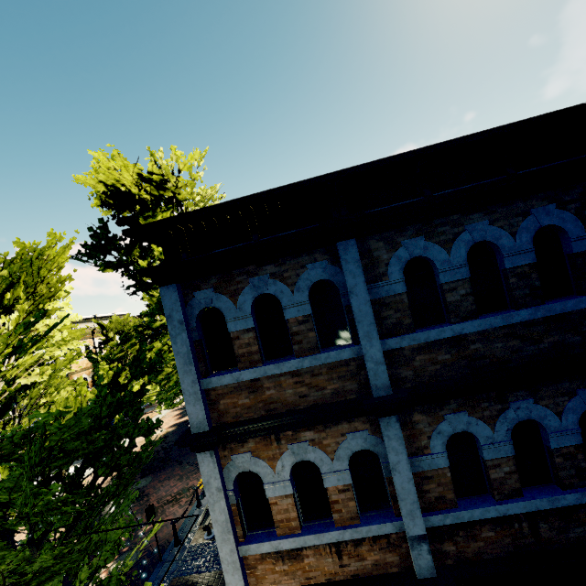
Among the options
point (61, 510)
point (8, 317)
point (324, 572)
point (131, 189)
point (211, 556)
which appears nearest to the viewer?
point (61, 510)

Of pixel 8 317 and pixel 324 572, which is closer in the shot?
pixel 324 572

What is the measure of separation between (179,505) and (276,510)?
11923 mm

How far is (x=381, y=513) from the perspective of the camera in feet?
15.8

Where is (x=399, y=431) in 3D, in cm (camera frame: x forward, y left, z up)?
(450, -164, -213)

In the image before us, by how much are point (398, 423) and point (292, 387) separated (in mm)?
1722

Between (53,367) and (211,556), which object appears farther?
(211,556)

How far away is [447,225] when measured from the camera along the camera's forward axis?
4586mm

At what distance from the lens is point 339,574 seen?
475 cm

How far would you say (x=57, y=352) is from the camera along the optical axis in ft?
22.4

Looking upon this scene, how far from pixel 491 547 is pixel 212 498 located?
442 centimetres

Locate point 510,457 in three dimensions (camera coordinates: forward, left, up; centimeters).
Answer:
(450, -334, -252)

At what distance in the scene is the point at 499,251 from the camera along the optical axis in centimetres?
454

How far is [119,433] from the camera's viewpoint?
5211 mm

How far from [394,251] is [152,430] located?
5.87 m

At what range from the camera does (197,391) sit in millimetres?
4812

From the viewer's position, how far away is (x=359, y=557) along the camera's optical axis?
15.5 feet

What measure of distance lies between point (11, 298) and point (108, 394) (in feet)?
8.00

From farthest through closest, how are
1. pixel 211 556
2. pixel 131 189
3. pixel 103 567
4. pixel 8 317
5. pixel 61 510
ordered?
pixel 131 189, pixel 211 556, pixel 103 567, pixel 8 317, pixel 61 510

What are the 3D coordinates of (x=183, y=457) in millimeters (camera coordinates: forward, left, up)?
(18562, 6932, -10412)

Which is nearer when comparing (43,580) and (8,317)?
(43,580)

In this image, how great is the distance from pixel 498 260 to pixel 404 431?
309 cm

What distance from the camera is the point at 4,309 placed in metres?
5.34
